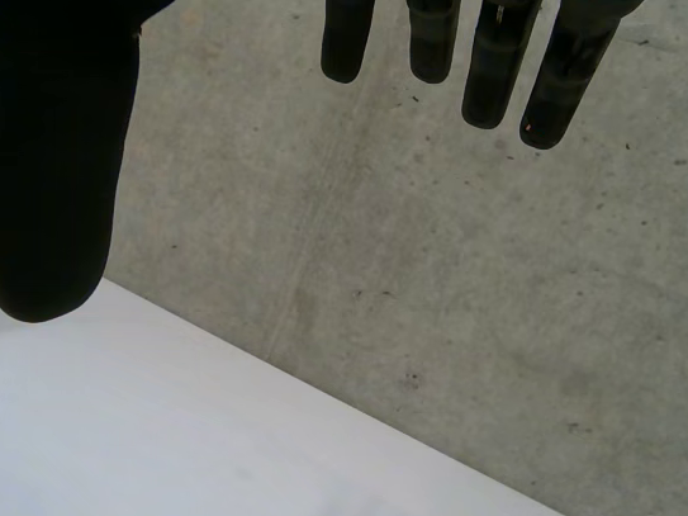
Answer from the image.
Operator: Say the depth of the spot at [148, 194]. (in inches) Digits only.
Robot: 31.6
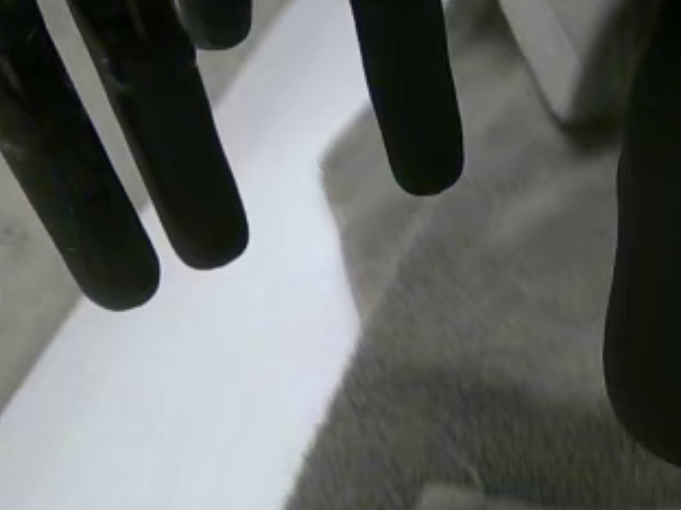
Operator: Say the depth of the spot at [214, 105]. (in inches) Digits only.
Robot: 34.4
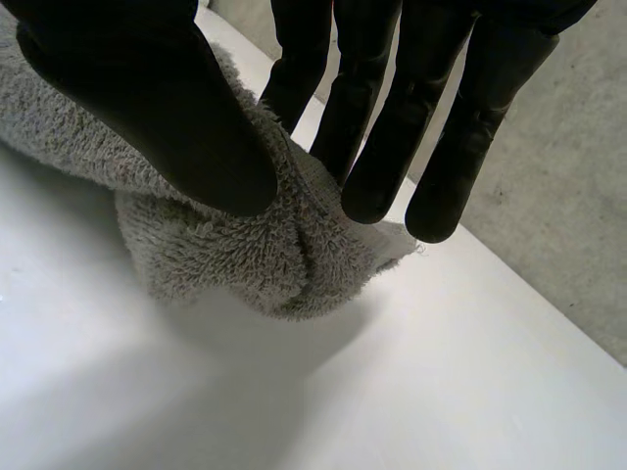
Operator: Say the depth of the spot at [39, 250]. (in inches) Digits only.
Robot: 7.5
